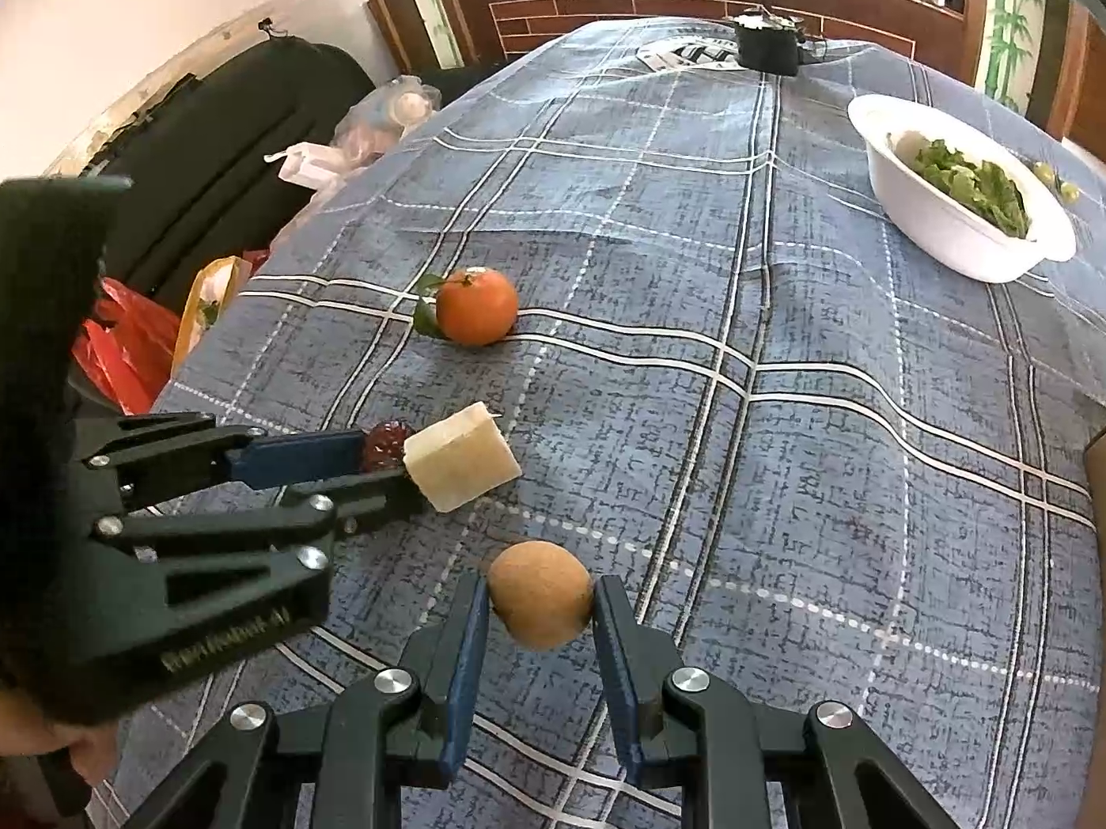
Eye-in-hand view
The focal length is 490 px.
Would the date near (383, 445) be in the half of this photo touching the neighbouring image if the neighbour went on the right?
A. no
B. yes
A.
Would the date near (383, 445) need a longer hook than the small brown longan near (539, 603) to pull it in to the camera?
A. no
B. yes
B.
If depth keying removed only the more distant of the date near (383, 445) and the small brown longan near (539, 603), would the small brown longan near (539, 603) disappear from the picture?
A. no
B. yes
A.
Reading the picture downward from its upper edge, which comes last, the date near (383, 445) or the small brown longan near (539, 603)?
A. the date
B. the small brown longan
B.
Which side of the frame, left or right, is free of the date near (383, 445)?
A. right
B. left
A.
